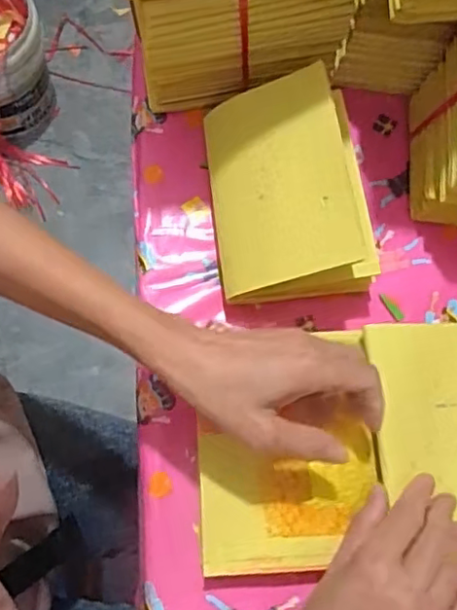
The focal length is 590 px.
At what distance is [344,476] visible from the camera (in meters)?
0.42

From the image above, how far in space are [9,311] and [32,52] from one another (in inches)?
20.66

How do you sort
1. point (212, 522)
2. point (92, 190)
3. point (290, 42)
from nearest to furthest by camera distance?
1. point (212, 522)
2. point (290, 42)
3. point (92, 190)

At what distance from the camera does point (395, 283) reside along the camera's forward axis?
0.49m

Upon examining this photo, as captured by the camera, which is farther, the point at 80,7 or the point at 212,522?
the point at 80,7

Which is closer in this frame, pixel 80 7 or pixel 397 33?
pixel 397 33

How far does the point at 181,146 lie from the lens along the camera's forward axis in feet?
1.68

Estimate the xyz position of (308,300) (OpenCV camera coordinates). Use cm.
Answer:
(6.3, -0.7, 47.6)

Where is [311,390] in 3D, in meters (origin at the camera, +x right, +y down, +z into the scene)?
(0.048, 0.048, 0.357)

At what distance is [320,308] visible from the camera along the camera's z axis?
476 millimetres

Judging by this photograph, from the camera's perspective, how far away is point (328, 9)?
423 mm

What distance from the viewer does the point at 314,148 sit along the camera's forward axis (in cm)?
42.2

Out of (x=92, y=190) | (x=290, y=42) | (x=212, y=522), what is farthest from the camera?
(x=92, y=190)

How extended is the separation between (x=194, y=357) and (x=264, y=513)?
13.4cm

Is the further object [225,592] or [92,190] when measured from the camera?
[92,190]

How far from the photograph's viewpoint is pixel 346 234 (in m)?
0.40

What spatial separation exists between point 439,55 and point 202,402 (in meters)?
0.34

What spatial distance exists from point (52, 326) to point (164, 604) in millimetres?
895

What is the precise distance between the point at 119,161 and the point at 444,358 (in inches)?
41.07

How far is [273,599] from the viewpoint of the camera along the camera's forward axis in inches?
16.80

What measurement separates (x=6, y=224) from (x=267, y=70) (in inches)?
10.15

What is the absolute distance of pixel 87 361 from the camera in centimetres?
122.6

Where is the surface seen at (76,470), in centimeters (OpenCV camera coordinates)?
(-15.1, 15.9, 60.0)
